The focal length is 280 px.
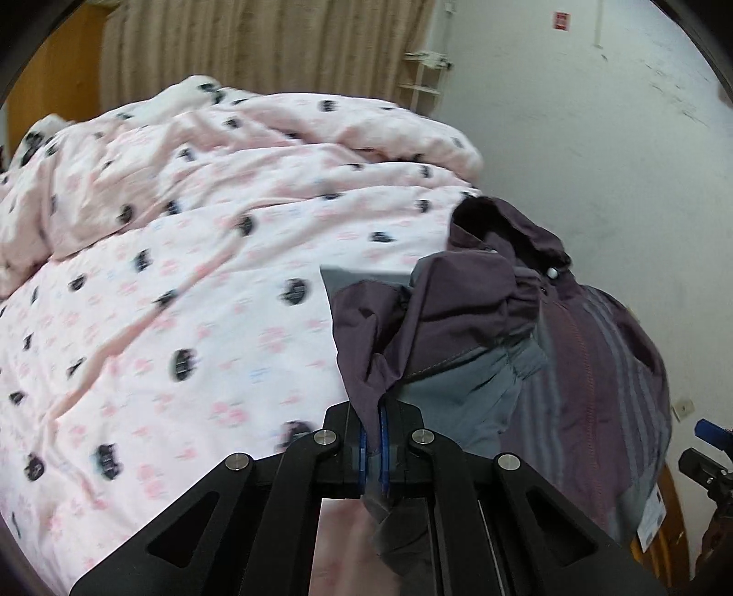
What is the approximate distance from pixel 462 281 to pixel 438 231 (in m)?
0.31

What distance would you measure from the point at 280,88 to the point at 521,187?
5.341ft

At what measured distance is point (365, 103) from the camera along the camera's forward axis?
0.44 m

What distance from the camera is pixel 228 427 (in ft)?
0.61

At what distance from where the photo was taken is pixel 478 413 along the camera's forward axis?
0.415ft

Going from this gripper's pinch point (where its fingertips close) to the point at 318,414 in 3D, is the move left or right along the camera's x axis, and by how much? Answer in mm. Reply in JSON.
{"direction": "left", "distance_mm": 39}

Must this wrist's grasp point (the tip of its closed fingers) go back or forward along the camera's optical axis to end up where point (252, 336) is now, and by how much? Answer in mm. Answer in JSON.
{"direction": "forward", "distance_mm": 122}

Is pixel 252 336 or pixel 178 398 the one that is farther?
pixel 252 336

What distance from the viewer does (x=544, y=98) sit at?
841 mm

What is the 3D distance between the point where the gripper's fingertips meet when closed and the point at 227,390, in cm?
14.3

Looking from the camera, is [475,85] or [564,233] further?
[475,85]

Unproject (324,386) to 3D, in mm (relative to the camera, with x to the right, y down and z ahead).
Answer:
(-37, 64, 230)

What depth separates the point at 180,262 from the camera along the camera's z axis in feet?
0.98

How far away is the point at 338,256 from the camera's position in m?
0.34

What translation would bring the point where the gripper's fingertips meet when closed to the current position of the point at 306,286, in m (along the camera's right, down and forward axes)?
(-0.068, -0.061, 0.175)

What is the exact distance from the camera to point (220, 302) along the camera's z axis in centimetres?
26.8

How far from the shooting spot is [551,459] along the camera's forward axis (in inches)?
5.65

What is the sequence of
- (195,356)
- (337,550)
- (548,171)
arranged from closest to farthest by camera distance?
(337,550) < (195,356) < (548,171)

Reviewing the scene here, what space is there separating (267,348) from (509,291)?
0.21m

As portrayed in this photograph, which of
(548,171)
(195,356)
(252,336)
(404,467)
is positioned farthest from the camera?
(548,171)

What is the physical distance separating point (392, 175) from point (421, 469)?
1.552 feet

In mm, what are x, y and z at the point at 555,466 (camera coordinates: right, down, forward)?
(131, 109, 141)

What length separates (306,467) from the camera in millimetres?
64

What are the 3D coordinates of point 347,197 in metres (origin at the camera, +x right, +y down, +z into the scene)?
(-0.031, -0.163, 0.386)

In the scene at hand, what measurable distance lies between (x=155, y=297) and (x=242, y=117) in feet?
1.15

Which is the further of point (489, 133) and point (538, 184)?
point (489, 133)

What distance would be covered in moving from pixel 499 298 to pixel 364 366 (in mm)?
77
